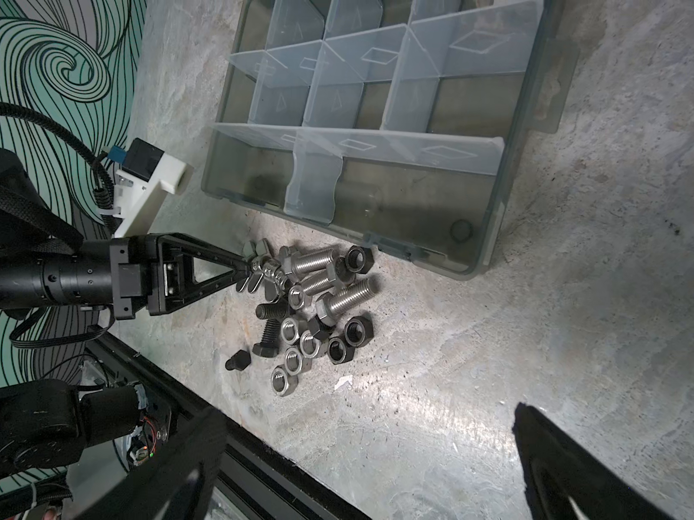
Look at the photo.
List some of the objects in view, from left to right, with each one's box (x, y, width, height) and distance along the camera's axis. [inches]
- clear plastic compartment box: [202, 0, 375, 279]; 7.7 in
- black bolt: [225, 350, 26, 21]; 12.2 in
- black bolt: [252, 319, 28, 39]; 11.1 in
- black bolt: [255, 297, 35, 24]; 10.9 in
- black hex nut: [308, 315, 26, 26]; 9.5 in
- silver metal bolt: [315, 278, 63, 49]; 9.4 in
- black hex nut: [327, 336, 29, 28]; 9.8 in
- black hex nut: [344, 316, 30, 32]; 9.5 in
- black hex nut: [344, 246, 30, 28]; 9.8 in

